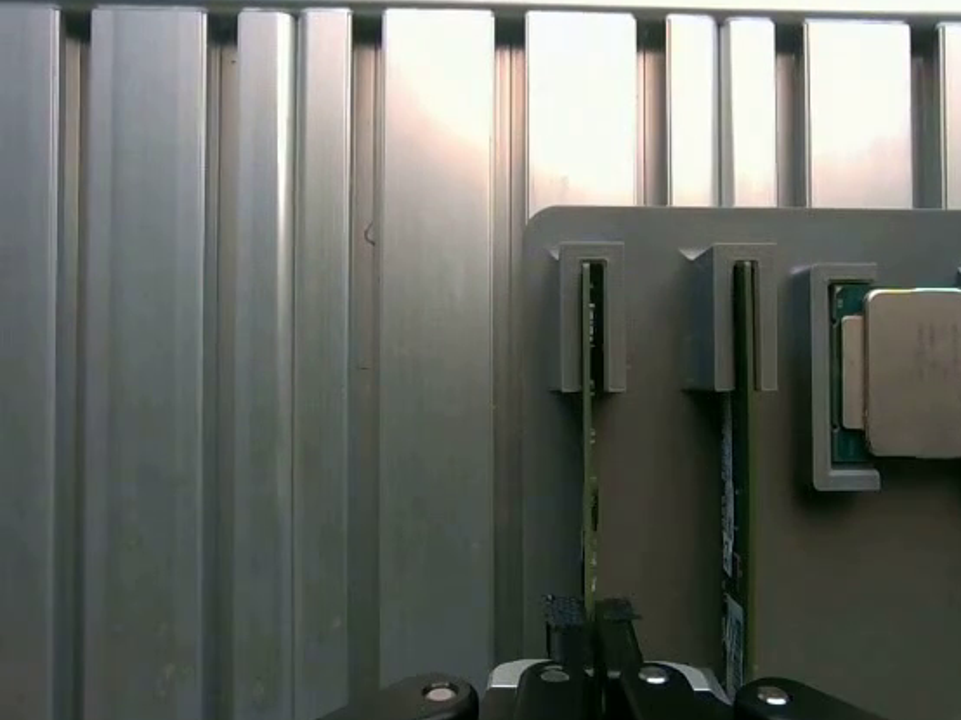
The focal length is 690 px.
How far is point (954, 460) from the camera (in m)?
0.185
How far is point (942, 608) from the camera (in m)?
0.185
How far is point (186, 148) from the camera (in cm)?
18.7
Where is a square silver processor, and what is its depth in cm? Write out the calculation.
Location: (934, 340)
Edges: (937, 290), (937, 457)
Apparent span = 457 - 290 = 167 px
Physical span ≈ 4.2 cm
Distance = focal length · physical span / apparent span = 690 · 4.2 / 167 = 17.4 cm
